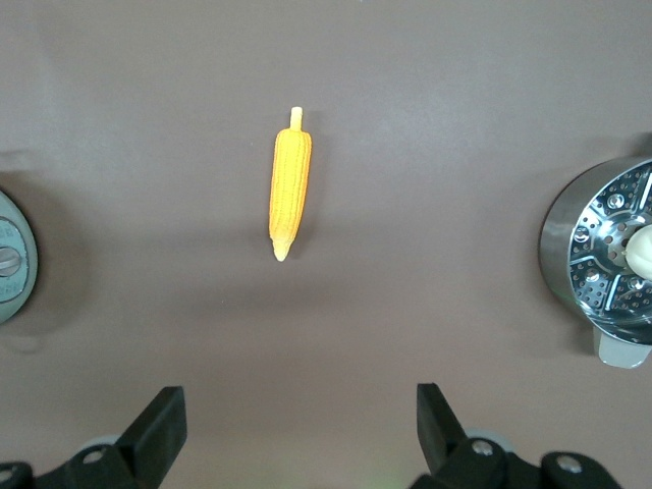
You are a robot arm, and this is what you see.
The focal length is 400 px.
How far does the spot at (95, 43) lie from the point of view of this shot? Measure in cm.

54.9 cm or so.

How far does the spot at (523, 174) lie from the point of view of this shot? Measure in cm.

54.1 cm or so.

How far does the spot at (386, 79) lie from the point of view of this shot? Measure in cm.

53.1 cm or so.

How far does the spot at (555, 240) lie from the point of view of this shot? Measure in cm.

51.8 cm or so.

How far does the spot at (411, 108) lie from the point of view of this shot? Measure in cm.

53.6 cm or so.

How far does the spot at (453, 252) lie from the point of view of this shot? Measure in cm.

56.8 cm or so.

